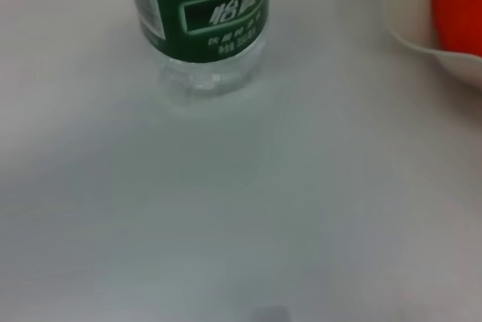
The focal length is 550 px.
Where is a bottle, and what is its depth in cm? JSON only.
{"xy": [203, 18], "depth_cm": 21.7}
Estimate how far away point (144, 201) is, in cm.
25.0
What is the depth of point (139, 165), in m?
0.26
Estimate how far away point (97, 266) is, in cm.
23.9
